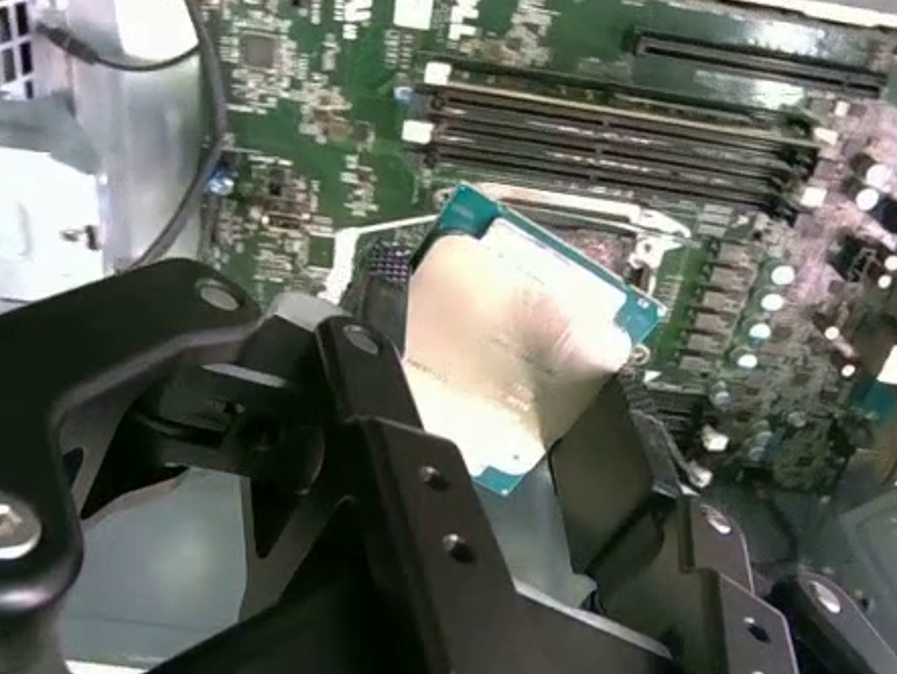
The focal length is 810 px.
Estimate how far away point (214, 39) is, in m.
0.286
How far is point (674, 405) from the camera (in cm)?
36.5
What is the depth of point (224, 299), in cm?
10.7
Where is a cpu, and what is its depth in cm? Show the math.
Position in the image: (512, 342)
Edge pixels: (408, 287), (586, 404)
Size in pixels = √((586 - 408)² + (404 - 287)²) = 213 px
Physical size ≈ 4.1 cm
Distance from the camera = focal length · physical size / size in pixels = 810 · 4.1 / 213 = 15.6 cm
